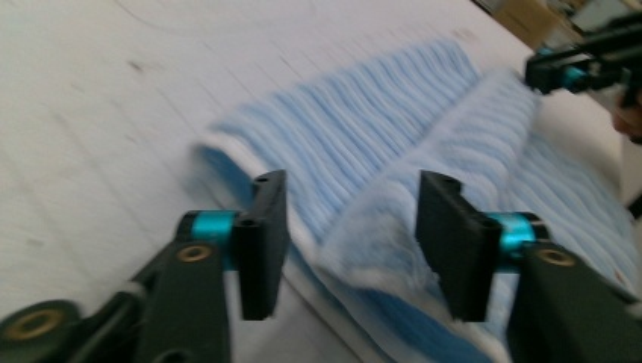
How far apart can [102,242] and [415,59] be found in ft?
0.833

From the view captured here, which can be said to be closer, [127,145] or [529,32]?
[127,145]

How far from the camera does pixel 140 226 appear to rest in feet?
0.360

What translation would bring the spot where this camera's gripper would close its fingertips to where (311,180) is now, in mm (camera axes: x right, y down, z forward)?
(-14, -8, 29)

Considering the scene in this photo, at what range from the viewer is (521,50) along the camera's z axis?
0.436m

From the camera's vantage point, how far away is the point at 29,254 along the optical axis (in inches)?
3.66

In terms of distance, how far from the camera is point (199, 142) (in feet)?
0.450

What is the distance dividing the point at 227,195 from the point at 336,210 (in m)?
0.045

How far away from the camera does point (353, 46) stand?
24.8 centimetres

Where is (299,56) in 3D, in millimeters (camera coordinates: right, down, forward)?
(-14, -79, 208)

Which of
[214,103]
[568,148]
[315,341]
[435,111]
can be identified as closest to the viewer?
[315,341]

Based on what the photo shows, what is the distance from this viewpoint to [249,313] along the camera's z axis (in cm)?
7.5

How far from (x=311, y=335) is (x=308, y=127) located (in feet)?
0.323

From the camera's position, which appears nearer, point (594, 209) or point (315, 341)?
point (315, 341)

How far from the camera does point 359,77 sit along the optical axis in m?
0.215

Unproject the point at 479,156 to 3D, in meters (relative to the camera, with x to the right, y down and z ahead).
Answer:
(0.086, -0.014, 0.177)

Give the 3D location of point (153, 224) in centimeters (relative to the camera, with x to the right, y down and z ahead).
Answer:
(-5.7, 1.5, 11.2)

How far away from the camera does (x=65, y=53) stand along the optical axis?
13.8 centimetres

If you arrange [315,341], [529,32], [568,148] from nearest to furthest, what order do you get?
1. [315,341]
2. [568,148]
3. [529,32]

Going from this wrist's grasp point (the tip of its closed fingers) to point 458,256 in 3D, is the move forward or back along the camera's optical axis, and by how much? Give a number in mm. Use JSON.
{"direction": "back", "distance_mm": 35}

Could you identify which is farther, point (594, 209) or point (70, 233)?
point (594, 209)

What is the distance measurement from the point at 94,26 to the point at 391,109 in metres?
0.164

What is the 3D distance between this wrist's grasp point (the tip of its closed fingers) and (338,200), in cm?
3.0

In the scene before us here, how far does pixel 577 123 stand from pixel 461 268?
0.389 metres

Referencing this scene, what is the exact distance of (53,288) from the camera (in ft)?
0.298

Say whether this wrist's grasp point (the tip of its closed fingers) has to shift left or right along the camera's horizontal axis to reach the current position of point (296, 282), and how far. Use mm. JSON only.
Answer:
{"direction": "left", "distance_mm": 19}
